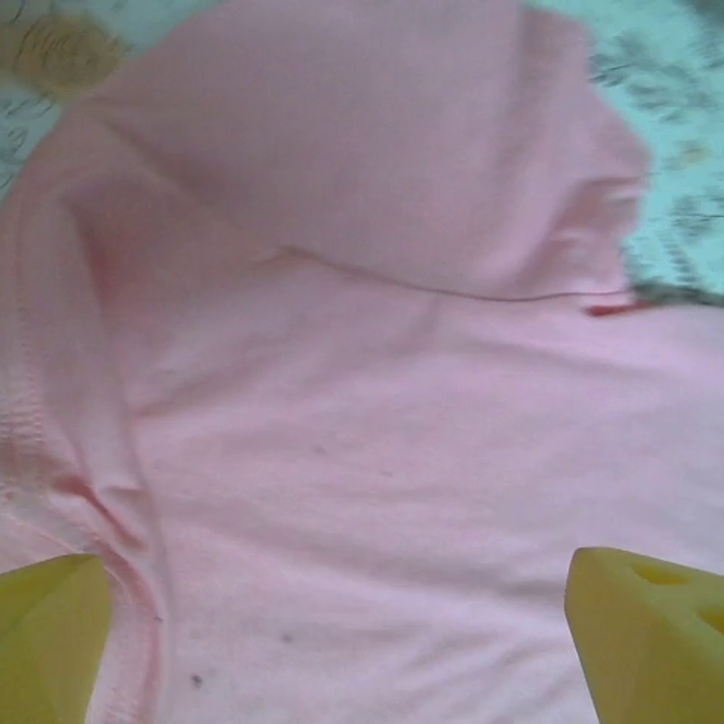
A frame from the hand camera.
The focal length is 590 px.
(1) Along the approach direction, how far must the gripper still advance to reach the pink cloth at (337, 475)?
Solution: It's 8.5cm.
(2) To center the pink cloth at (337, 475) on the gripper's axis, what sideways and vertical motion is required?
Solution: Move 0.1cm to the right and 4.3cm down.
